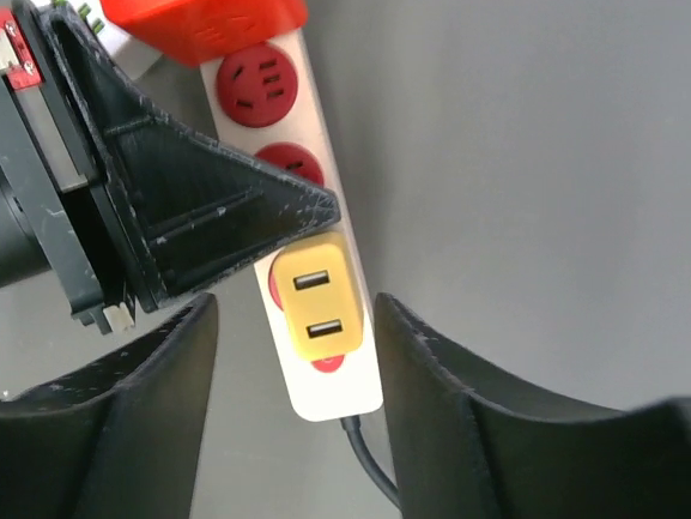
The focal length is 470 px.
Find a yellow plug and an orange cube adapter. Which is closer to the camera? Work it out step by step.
Yellow plug: pixel (314, 277), depth ≈ 18.4 cm
Orange cube adapter: pixel (200, 5), depth ≈ 15.1 cm
Compare the depths: 15.1 < 18.4
Closer to the camera: orange cube adapter
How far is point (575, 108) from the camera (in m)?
0.219
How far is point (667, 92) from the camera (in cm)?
21.4
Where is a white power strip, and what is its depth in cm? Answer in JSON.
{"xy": [349, 391], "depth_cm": 21.5}
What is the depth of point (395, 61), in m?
0.227
